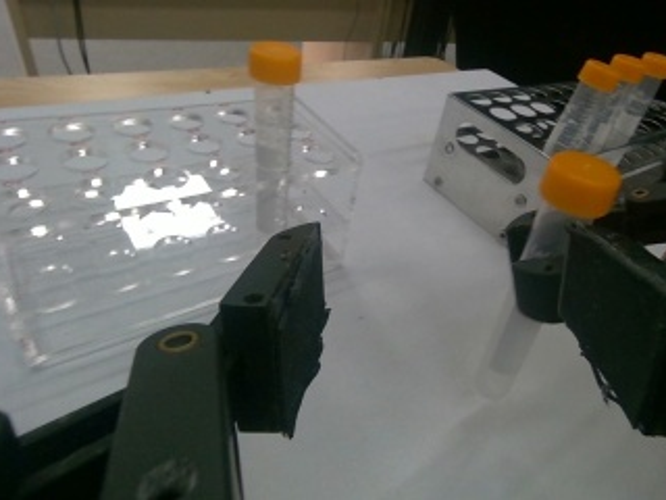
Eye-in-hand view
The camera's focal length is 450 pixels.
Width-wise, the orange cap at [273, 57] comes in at 0.020 meters.
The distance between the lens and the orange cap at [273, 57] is 0.174 meters.
